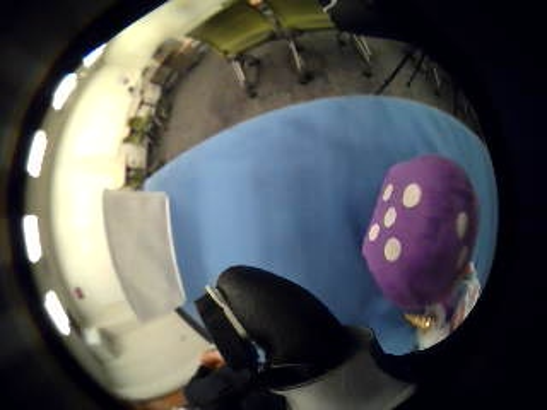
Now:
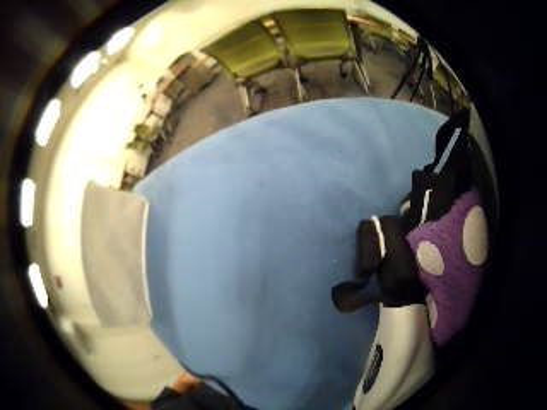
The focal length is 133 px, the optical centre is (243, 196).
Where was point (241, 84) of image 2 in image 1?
[234, 59]
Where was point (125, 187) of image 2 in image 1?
[131, 182]
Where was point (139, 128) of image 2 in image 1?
[132, 122]
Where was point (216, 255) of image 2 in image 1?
[248, 240]
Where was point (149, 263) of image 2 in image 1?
[179, 254]
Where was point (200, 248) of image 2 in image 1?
[233, 236]
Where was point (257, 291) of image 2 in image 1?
[286, 265]
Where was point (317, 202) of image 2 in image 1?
[330, 196]
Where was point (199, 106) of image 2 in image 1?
[190, 87]
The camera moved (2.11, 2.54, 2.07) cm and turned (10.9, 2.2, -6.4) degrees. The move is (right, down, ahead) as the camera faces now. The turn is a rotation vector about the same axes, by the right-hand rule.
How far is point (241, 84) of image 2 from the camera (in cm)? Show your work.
Match in image 1: (234, 59)
Lens distortion: too large to triangulate
Estimated depth: about 94.5 cm
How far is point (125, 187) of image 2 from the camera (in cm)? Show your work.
Match in image 1: (131, 182)
Lens distortion: too large to triangulate
Estimated depth: about 175.2 cm
